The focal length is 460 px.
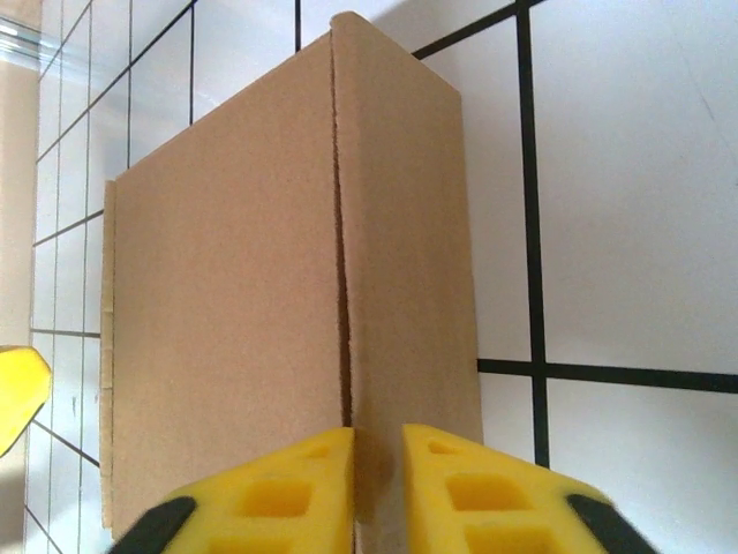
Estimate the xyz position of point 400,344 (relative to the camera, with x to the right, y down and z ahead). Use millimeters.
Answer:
(7, 14, 102)

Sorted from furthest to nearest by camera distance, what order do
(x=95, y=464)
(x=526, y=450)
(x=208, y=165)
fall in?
1. (x=95, y=464)
2. (x=208, y=165)
3. (x=526, y=450)

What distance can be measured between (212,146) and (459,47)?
3.21 inches

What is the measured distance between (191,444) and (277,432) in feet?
0.155

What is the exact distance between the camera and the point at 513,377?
124 millimetres

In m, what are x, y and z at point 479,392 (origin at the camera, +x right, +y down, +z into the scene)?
(0.031, 0.032, 0.130)

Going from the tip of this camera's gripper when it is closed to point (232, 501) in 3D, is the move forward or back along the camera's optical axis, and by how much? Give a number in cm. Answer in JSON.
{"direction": "back", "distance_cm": 2.8}

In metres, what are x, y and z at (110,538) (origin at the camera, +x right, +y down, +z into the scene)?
(-0.190, 0.188, 0.331)

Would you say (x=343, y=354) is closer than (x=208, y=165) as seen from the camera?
Yes

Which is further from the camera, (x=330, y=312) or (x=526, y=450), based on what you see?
(x=526, y=450)

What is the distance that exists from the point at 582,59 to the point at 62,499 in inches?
20.59

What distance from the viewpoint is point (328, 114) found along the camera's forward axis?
10.3 cm

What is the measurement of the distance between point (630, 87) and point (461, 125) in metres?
0.045

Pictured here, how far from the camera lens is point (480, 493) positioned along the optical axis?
0.071 metres

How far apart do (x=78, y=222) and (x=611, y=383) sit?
1.483 feet

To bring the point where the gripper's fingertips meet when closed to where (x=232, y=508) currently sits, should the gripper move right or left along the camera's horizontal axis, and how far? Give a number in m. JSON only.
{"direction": "left", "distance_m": 0.021}

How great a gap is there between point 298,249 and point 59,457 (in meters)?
0.459

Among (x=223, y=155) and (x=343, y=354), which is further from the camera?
(x=223, y=155)

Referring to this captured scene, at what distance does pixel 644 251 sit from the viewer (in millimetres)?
103

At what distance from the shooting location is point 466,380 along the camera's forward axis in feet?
0.409

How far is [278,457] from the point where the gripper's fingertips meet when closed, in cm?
2.5

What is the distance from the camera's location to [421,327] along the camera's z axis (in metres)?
0.109

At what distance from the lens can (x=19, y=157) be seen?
613mm

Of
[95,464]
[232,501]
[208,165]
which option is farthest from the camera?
[95,464]

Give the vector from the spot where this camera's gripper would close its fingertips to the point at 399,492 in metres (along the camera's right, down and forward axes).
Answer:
(0.004, 0.010, 0.002)

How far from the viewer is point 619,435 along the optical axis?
105 mm

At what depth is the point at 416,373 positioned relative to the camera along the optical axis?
0.105 meters
